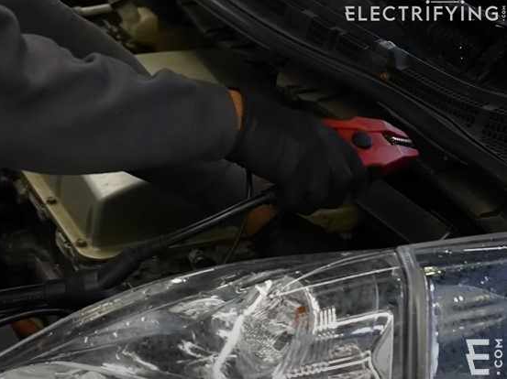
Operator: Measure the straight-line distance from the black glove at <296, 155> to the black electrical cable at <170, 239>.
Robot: About 16.2 centimeters, straight-line.
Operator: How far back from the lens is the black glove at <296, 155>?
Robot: Roughly 144.0 centimeters from the viewpoint.
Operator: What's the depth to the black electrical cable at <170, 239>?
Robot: Roughly 140.9 centimeters.
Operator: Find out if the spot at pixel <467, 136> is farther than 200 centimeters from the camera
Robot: Nope.
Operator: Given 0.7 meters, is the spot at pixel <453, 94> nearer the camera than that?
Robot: Nope.
